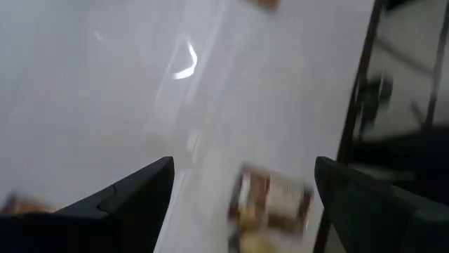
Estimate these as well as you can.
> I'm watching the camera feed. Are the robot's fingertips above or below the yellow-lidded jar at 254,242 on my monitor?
above
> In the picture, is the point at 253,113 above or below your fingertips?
above
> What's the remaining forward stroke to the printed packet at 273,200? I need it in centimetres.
18.1
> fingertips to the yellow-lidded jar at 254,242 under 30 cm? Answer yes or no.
yes
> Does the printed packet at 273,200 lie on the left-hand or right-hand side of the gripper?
right
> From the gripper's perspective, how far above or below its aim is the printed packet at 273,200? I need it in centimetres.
15.8 down
